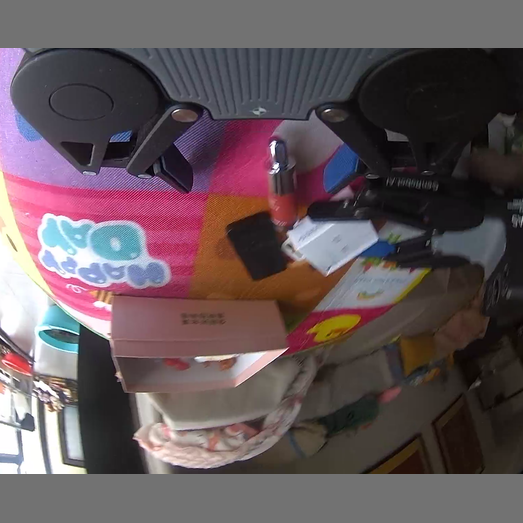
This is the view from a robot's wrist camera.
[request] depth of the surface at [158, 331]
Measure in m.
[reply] 0.235 m
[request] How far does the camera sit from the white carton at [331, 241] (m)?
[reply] 0.213 m
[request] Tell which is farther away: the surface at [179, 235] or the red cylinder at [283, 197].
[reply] the surface at [179, 235]
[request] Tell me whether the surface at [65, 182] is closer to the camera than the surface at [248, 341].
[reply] yes
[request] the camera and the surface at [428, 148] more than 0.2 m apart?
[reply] no
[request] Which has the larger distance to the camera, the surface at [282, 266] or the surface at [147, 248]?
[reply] the surface at [282, 266]
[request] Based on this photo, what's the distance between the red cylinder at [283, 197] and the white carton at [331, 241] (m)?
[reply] 0.068 m
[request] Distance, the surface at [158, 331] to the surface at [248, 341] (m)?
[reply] 0.099 m
